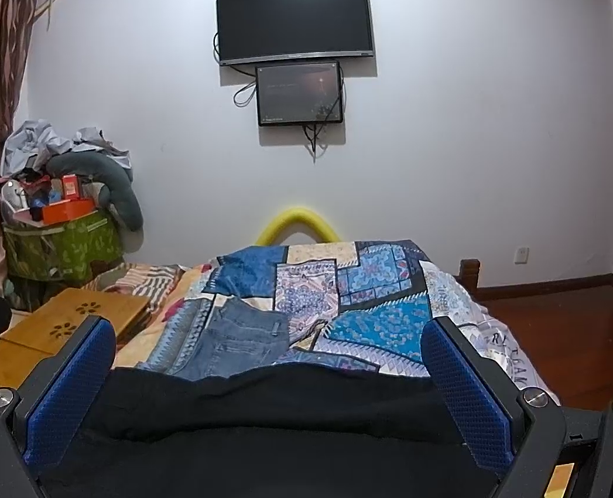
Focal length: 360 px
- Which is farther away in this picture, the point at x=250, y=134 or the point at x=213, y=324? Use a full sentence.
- When the point at x=250, y=134 and the point at x=213, y=324 are compared by camera distance, the farther is the point at x=250, y=134.
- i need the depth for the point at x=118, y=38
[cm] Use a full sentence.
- The distance from the camera to the point at x=118, y=38 is 152.6 centimetres.
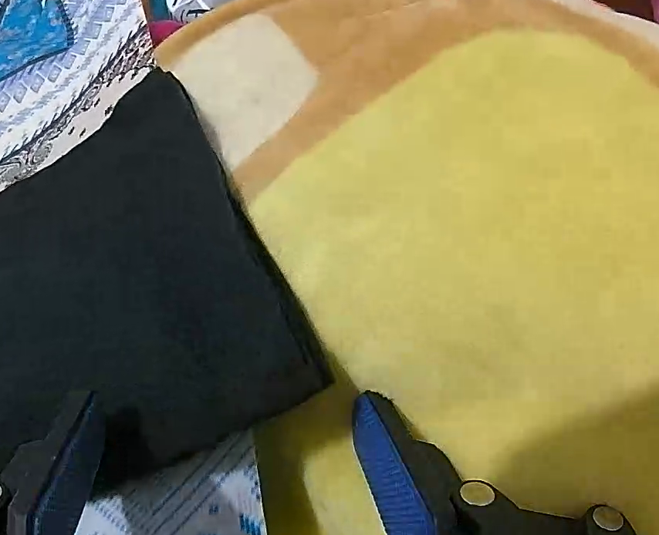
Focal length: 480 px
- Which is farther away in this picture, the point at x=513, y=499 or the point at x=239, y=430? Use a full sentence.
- When the point at x=513, y=499 and the point at x=239, y=430 are compared by camera distance, the farther is the point at x=239, y=430.
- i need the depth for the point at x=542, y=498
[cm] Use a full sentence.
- The distance from the camera to the point at x=542, y=498 is 8.3 centimetres.
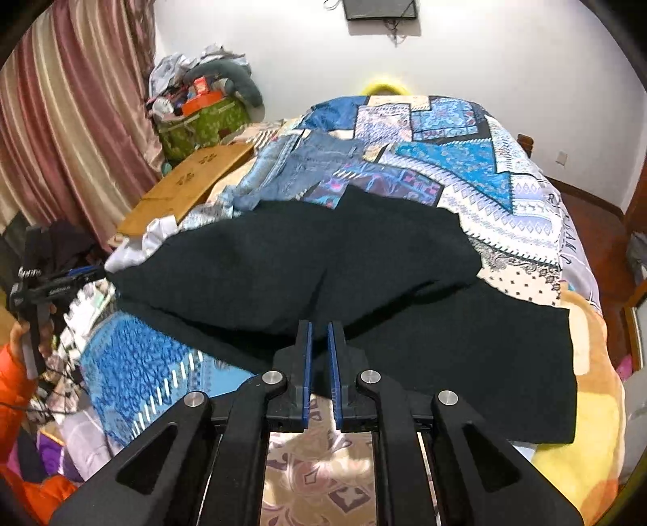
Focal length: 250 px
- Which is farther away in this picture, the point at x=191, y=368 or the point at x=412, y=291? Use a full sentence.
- When the point at x=191, y=368 and the point at x=412, y=291 are compared by camera distance, the farther is the point at x=412, y=291.
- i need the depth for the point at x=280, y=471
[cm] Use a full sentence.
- The distance from the camera to the point at x=280, y=471 is 10.9 centimetres.
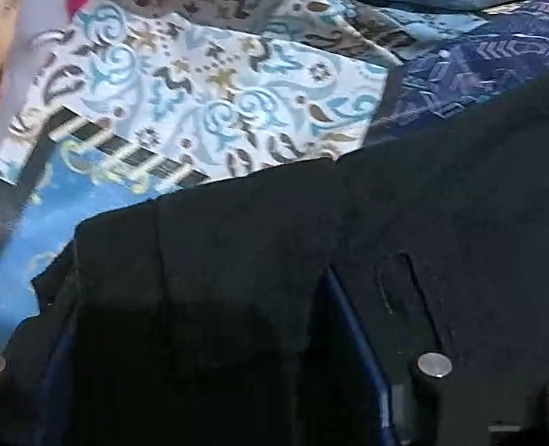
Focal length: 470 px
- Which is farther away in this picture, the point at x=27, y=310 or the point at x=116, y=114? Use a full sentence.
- When the point at x=27, y=310 and the point at x=116, y=114 are compared by camera distance, the farther is the point at x=116, y=114.
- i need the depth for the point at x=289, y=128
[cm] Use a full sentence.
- The distance from the camera to the point at x=289, y=128 is 17.6 centimetres.
